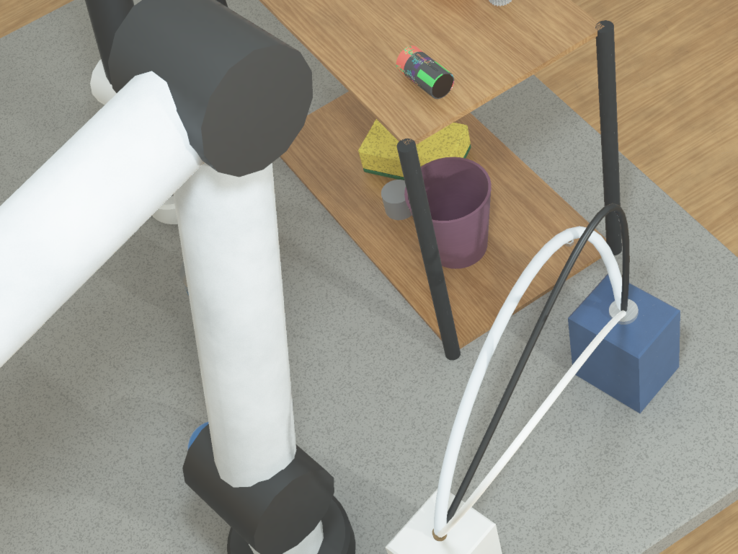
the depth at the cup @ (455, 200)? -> Approximately 1.41 m.
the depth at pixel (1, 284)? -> Approximately 0.75 m.
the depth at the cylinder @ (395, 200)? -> Approximately 1.43 m.
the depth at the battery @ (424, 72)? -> Approximately 1.10 m.
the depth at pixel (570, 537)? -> Approximately 1.19 m.
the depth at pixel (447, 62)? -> Approximately 1.14 m.
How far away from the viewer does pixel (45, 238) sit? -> Approximately 0.76 m.
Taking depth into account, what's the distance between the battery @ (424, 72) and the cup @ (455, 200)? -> Approximately 0.32 m.
